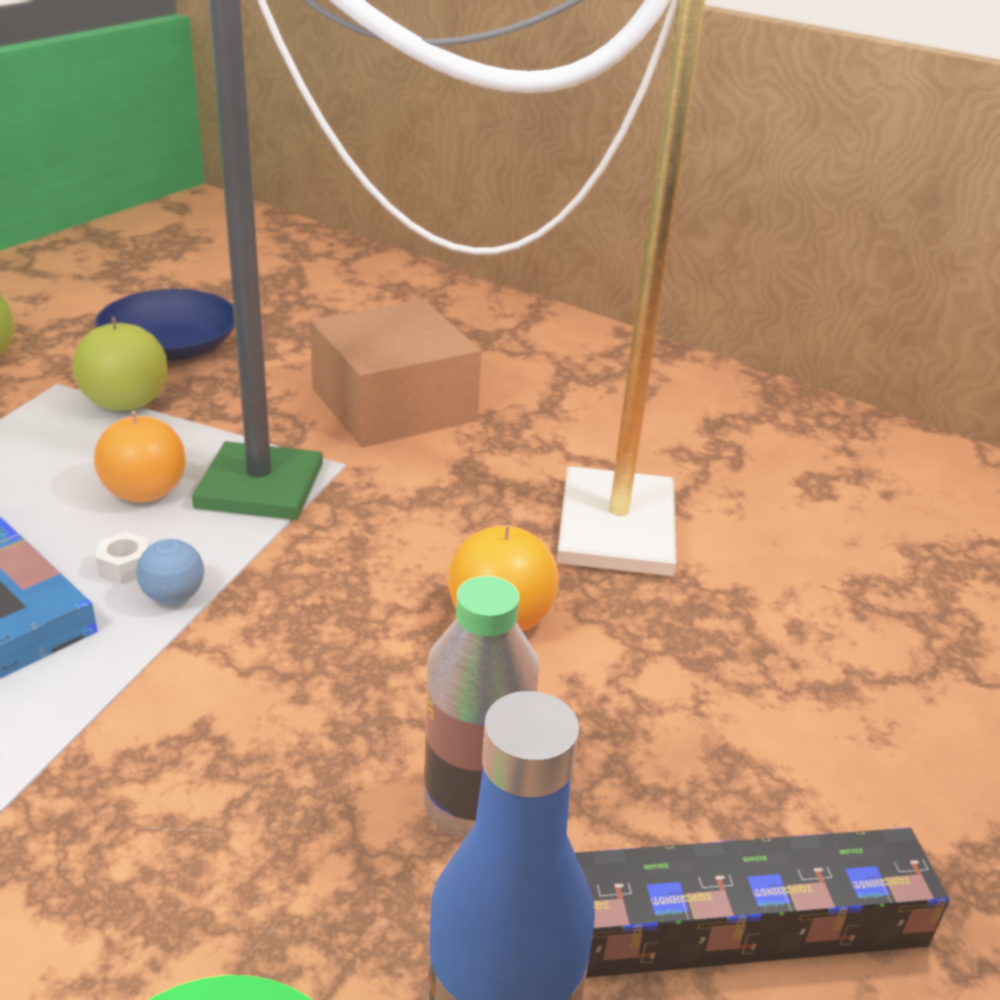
For this image, is the camera closer to the box at <394, 371> or not, when compared with the surface at <638, 348>?
A. Yes
B. No
B
What depth does the camera see the bowl at <175, 319> at?
A. 91.8 inches
B. 42.6 inches
B
Find the distance between the bowl at <175, 319> and the bottle at <516, 869>.
A. 51.5 inches
B. 32.4 inches
B
Which is closer to the camera if you compare the nut at <120, 557> and the bottle at <516, 869>?
A. the nut
B. the bottle
B
Could you figure out which of the surface at <250, 69> and the surface at <405, 732> is farther away?
A. the surface at <405, 732>
B. the surface at <250, 69>
B
Of the two, the surface at <624, 227> and the surface at <792, 481>, which one is farther back?
A. the surface at <792, 481>
B. the surface at <624, 227>
B
Not the pixel distance, the real one: how far is the nut at <120, 557> from the surface at <405, 732>?
A. 9.4 inches
B. 25.3 inches
C. 15.4 inches
A
Please report the distance between the lens and the surface at <970, 95>.
A. 34.5 inches
B. 72.5 inches
A
